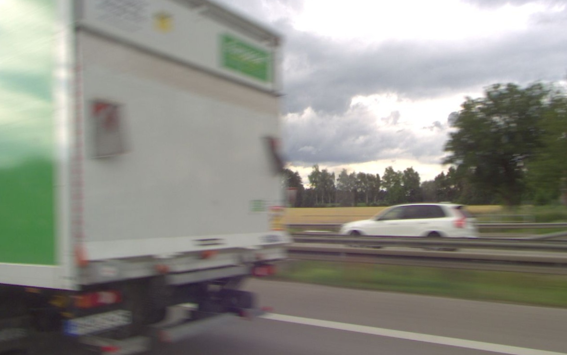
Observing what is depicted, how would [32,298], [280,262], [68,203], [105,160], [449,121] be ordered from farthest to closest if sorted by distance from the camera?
[449,121] → [32,298] → [280,262] → [68,203] → [105,160]

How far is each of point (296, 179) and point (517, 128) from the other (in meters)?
49.7

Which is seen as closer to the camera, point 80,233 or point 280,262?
point 80,233

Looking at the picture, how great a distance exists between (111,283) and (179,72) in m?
1.41

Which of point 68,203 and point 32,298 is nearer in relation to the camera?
point 68,203

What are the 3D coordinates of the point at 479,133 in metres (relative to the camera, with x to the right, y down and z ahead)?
(20.34, -4.42, 47.72)

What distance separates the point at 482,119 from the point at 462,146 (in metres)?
3.36

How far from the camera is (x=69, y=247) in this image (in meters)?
3.57

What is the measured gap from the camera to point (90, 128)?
347cm

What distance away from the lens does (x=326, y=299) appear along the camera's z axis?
806 cm

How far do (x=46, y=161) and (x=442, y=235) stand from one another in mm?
13697

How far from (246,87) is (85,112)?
1131mm

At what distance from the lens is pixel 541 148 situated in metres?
46.7

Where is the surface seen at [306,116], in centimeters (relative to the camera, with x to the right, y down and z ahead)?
(22, -53, 435)

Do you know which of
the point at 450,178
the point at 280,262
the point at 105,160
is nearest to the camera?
the point at 105,160

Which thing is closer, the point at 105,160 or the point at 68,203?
the point at 105,160

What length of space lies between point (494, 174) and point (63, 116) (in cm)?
5246

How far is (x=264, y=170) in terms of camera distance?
12.3ft

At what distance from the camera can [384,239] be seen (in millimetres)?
14243

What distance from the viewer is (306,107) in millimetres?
4369

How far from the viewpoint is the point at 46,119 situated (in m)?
3.82

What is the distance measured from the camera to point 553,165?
37428 millimetres

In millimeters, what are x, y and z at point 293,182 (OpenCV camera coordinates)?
(96, 48, 4119)
